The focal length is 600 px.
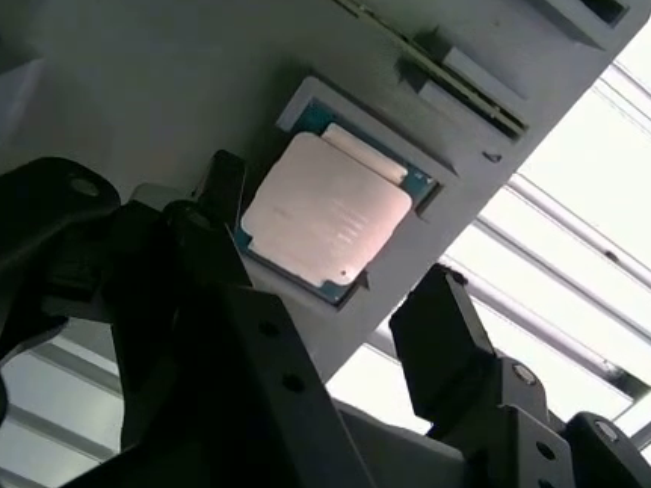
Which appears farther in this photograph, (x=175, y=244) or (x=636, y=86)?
(x=636, y=86)

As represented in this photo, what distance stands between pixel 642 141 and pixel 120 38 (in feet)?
0.556

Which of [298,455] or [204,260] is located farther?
[204,260]

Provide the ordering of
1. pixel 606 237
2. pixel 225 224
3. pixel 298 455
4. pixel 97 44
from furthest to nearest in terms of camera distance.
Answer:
pixel 606 237 > pixel 97 44 > pixel 225 224 > pixel 298 455

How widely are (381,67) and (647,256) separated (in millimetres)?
123

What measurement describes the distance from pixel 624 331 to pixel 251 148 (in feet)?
0.530

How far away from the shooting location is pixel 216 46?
17.7 centimetres

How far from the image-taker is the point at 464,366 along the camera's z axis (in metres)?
0.123

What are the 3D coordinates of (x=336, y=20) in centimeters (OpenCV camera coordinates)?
(0.3, -6.4, 17.5)

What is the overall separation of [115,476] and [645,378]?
0.796ft

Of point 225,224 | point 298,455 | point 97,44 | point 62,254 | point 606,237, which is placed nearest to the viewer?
point 298,455

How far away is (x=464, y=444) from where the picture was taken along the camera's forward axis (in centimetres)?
10.0

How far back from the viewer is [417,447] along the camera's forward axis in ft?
0.290

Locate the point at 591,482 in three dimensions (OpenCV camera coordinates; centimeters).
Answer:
(4.5, 4.1, 10.2)

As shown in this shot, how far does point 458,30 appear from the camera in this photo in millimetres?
178

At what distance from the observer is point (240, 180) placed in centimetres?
13.4

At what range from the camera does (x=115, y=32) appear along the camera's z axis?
17.4 cm

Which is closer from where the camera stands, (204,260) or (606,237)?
(204,260)

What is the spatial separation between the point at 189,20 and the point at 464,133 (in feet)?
0.296

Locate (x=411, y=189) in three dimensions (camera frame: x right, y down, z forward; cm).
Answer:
(2.6, -1.7, 18.7)

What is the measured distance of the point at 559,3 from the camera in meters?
0.154

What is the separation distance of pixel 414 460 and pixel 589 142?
0.152m

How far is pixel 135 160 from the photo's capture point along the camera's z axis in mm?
191
